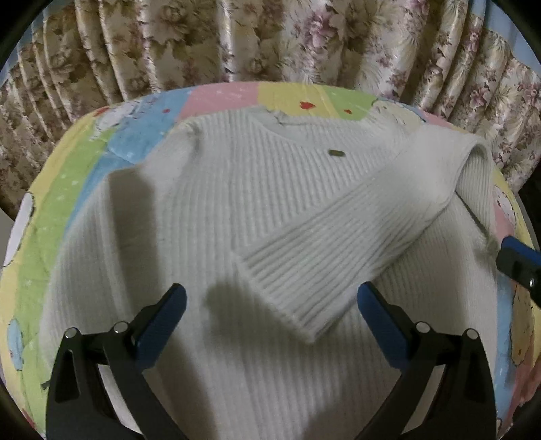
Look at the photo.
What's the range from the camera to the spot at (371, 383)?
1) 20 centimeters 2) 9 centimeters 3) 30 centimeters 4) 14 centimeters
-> 2)
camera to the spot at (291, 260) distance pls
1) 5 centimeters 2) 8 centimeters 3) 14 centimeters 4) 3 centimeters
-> 3)
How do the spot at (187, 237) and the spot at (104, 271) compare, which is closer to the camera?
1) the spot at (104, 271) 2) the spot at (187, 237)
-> 1)
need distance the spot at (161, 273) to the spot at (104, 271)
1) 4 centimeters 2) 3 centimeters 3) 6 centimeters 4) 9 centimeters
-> 1)
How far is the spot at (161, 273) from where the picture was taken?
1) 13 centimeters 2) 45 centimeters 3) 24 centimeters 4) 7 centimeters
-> 1)
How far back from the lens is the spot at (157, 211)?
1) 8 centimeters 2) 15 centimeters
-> 2)
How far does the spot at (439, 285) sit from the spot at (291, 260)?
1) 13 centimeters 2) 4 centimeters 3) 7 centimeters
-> 1)
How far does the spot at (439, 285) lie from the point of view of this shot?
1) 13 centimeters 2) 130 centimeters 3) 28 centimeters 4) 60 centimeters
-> 1)
